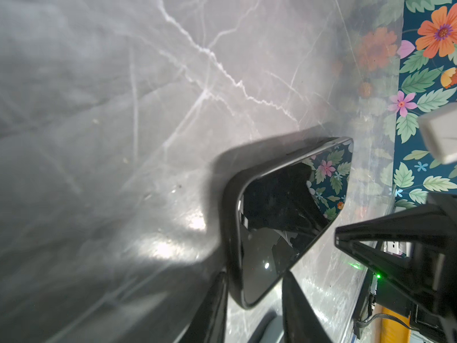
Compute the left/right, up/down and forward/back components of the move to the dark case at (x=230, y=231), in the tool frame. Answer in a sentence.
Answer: In the end effector's own frame, reaching the dark case at (x=230, y=231) takes a move of 0.012 m left, 0.023 m up and 0.009 m forward.
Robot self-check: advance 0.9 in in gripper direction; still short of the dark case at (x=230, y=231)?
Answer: No
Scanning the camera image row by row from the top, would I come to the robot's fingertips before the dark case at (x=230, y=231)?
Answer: No.
